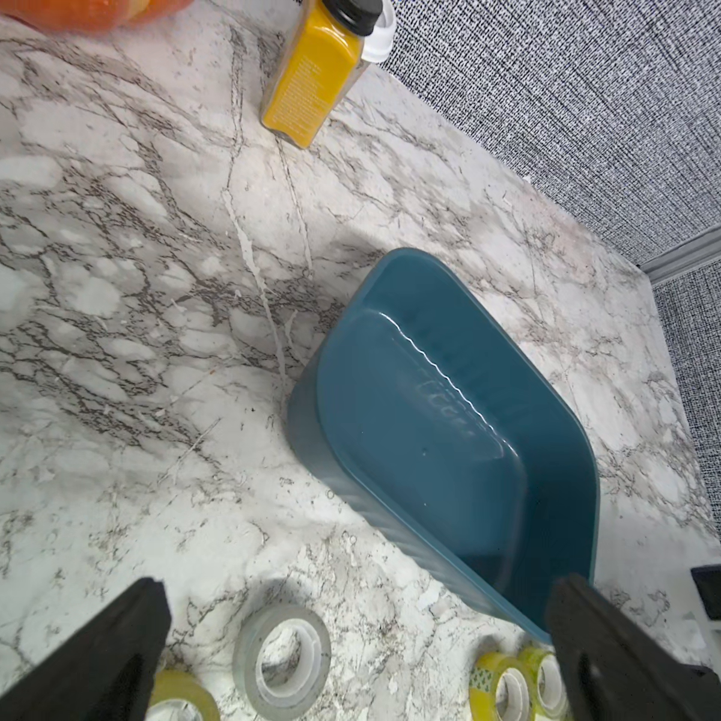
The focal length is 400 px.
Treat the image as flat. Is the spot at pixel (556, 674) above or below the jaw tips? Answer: In the image, the spot at pixel (556, 674) is below the jaw tips.
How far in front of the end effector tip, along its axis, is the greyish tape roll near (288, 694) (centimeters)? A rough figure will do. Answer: That'd be 5 centimeters.
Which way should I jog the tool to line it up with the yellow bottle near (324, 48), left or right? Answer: Easy: left.
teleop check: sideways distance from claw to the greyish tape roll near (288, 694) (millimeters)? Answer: That's 31 millimeters left.
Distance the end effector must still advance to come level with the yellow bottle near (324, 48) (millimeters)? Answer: About 252 millimeters along the axis.
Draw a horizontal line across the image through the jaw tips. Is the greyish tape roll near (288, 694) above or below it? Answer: In the image, the greyish tape roll near (288, 694) is below the jaw tips.
